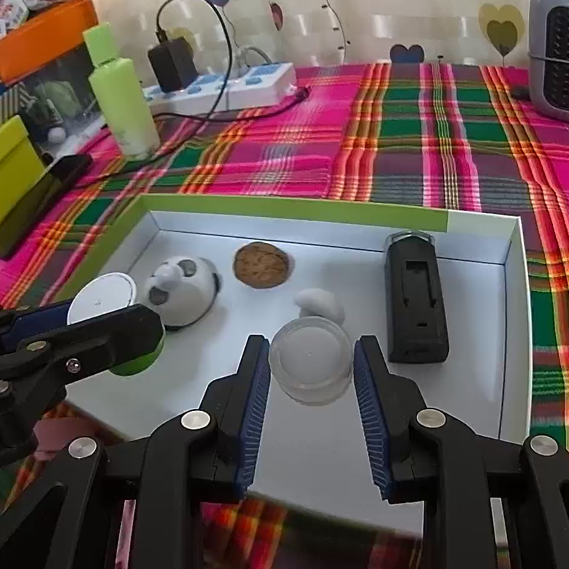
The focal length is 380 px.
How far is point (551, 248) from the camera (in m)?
0.189
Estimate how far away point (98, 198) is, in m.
0.330
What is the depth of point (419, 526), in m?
0.112
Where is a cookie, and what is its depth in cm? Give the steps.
Location: (261, 265)
Endpoints: (233, 265), (289, 265)
Size in pixels = 289 - 233 = 56 px
Real size ~ 3.0 cm
Distance from the camera = focal length * real size / size in pixels = 380 * 3.0 / 56 = 20.4 cm
